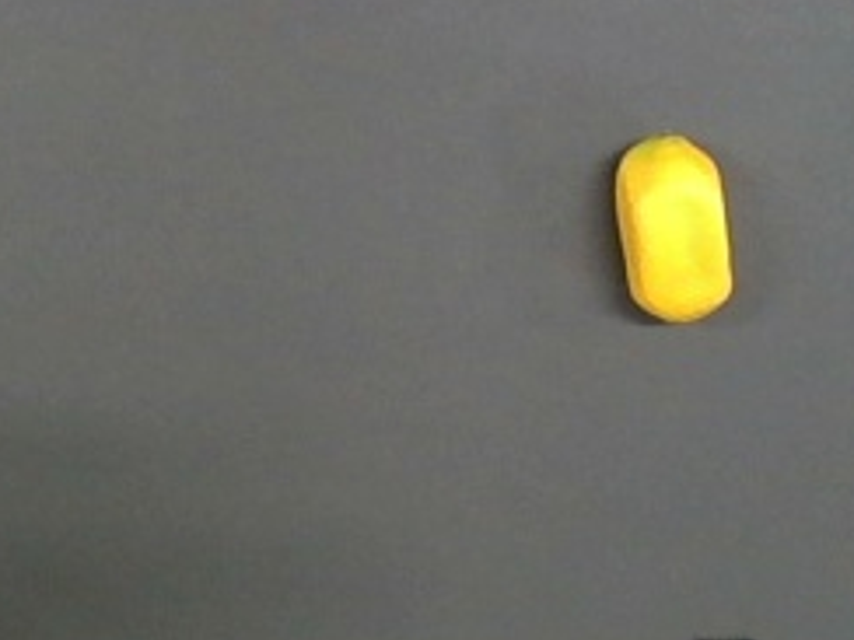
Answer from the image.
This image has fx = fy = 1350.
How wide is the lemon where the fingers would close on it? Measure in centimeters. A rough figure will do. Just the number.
5
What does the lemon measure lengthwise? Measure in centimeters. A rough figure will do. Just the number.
8
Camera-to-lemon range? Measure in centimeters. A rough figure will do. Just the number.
58
